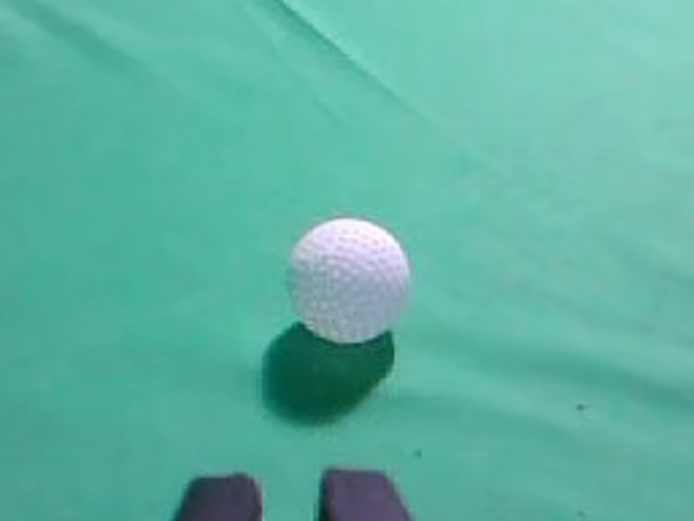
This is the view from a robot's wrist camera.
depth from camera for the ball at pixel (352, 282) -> Roughly 0.408 meters
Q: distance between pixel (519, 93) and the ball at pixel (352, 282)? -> Roughly 0.174 meters
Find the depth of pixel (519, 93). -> Roughly 0.549 meters
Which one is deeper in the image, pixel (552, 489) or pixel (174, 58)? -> Pixel (174, 58)
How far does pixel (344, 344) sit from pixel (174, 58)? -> Roughly 0.204 meters
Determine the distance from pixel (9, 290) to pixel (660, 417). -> Roughly 0.220 meters
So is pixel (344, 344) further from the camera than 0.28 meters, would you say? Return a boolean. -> True
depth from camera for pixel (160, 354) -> Roughly 0.430 meters
